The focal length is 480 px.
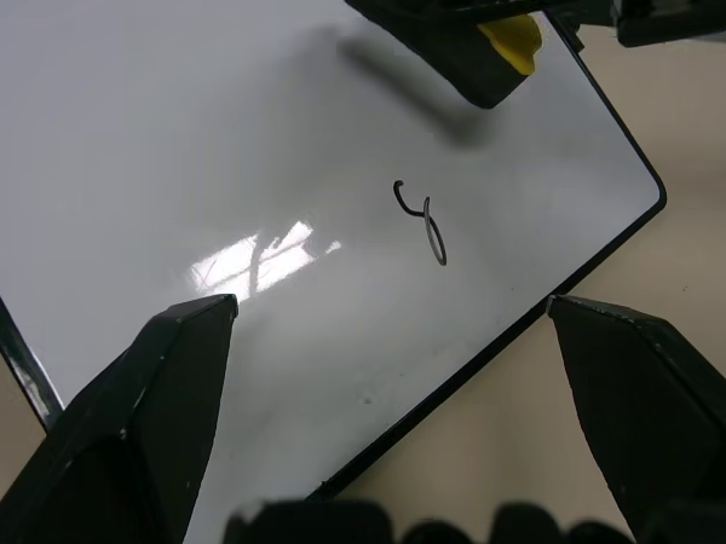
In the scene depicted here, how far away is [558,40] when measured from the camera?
24.8 centimetres

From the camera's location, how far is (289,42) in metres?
0.17

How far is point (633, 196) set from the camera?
247 millimetres

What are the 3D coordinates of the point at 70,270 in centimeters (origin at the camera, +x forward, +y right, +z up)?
(12.1, -7.6, 0.0)

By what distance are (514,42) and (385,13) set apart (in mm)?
43

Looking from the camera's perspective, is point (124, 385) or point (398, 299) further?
point (398, 299)

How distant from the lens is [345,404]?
0.478 ft

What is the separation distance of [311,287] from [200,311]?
68 millimetres

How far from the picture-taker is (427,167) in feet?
0.61

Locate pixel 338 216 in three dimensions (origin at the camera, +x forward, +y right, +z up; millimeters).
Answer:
(162, -9, 19)

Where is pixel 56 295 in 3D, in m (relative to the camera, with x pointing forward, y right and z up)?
(0.118, -0.078, -0.006)

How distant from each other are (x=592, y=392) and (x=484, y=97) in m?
0.10

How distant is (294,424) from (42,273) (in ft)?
0.26

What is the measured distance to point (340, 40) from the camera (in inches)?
7.25

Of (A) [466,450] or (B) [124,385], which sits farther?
(A) [466,450]

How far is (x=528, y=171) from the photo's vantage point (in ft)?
0.70

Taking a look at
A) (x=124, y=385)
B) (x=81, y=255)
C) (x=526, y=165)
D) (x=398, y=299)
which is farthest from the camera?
(x=526, y=165)

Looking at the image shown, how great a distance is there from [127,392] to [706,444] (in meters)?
0.08

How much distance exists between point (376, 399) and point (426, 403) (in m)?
0.02

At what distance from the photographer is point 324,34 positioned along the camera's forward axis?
0.18m

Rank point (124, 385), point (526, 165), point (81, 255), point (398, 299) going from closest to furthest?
1. point (124, 385)
2. point (81, 255)
3. point (398, 299)
4. point (526, 165)

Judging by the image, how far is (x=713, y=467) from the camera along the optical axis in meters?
0.06

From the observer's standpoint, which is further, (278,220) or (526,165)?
(526,165)
